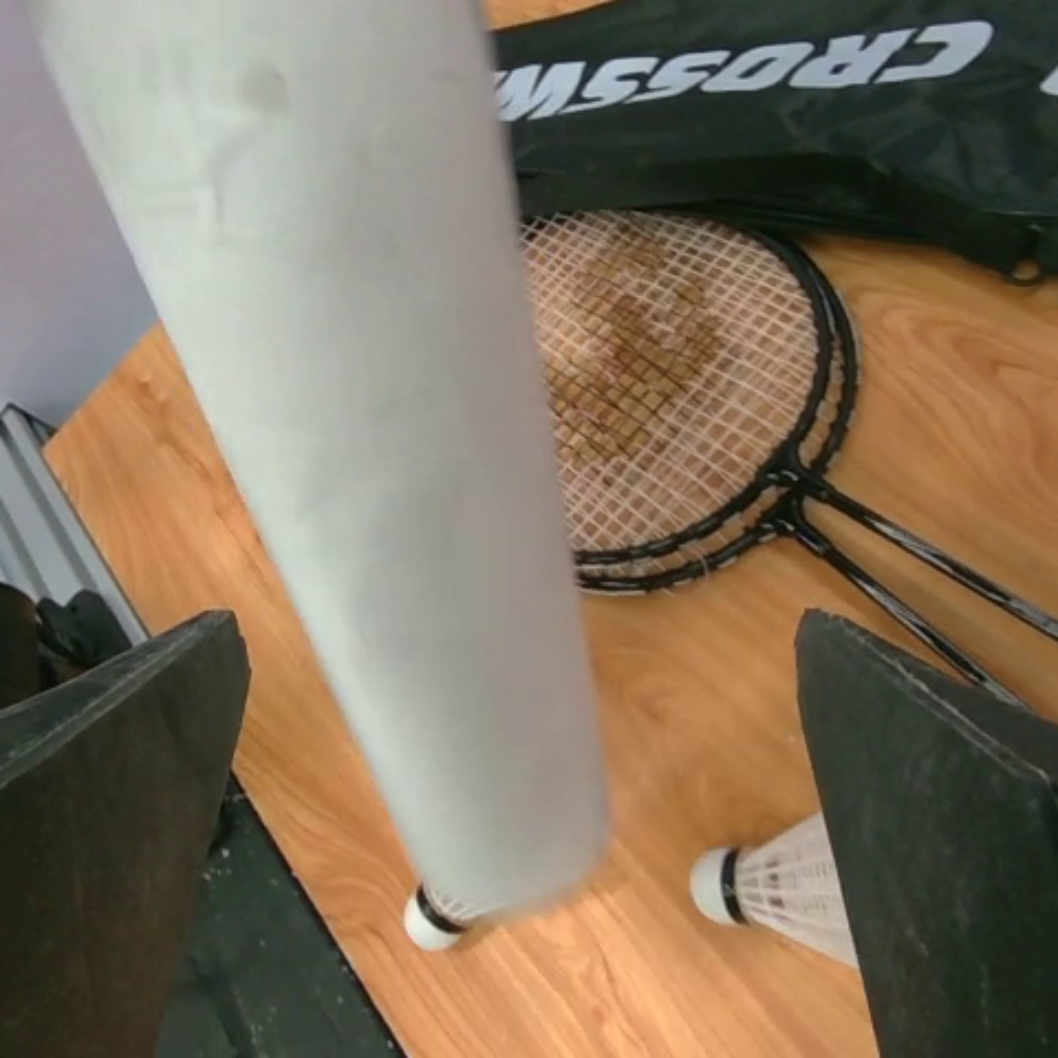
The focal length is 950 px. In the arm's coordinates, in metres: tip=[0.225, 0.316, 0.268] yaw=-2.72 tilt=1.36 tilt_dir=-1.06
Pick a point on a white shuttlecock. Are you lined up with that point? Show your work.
White shuttlecock: at (765, 887)
Spot straight below the gripper: (771, 836)
Offset right in the picture ≈ -0.002 m
Offset up in the picture ≈ -0.017 m
Picture right, in the arm's axes = (cos(yaw), sin(yaw)) = (cos(-2.72), sin(-2.72)) = (-0.912, -0.409)
Picture up, in the arm's axes = (-sin(yaw), cos(yaw)) = (0.409, -0.912)
Move = offset right × picture right + offset up × picture up = -0.002 × (-0.912, -0.409) + (-0.017) × (0.409, -0.912) = (-0.005, 0.016) m
New position = tip + move = (0.225, 0.316) + (-0.005, 0.016) = (0.220, 0.332) m
Length of the move = √((-0.005)² + 0.016²) = 0.017 m
Lined up (within 0.02 m)? 0.017 < 0.02, so yes
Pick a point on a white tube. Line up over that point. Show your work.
White tube: at (285, 122)
Spot straight below the gripper: (771, 836)
Offset right in the picture ≈ -0.010 m
Offset up in the picture ≈ 0.070 m
Picture right, in the arm's axes = (cos(yaw), sin(yaw)) = (cos(-2.72), sin(-2.72)) = (-0.912, -0.409)
Picture up, in the arm's axes = (-sin(yaw), cos(yaw)) = (0.409, -0.912)
Move = offset right × picture right + offset up × picture up = -0.010 × (-0.912, -0.409) + 0.070 × (0.409, -0.912) = (0.038, -0.060) m
New position = tip + move = (0.225, 0.316) + (0.038, -0.060) = (0.263, 0.256) m
Length of the move = √(0.038² + (-0.060)²) = 0.071 m
Lined up before the move (within 0.02 m)? 0.071 ≥ 0.02, so no
